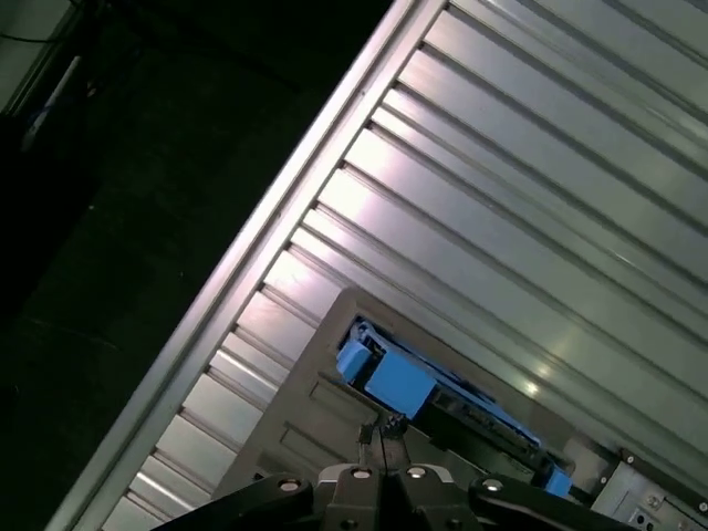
closer one (the spot at pixel x=6, y=406, the disk at x=398, y=382) ... disk at x=398, y=382
the spot at pixel x=417, y=168 to the disk at x=398, y=382 straight line (cm) ... 21.1
farther one between the spot at pixel x=105, y=153 and the spot at pixel x=160, y=376 ... spot at pixel x=105, y=153
the spot at pixel x=124, y=145 distance to camera (cm) ... 115.7
which farther the spot at pixel x=66, y=430 vs the spot at pixel x=679, y=45 ... spot at pixel x=66, y=430
spatial distance the spot at pixel x=124, y=145 to the spot at pixel x=66, y=430 (cm) ... 76.7
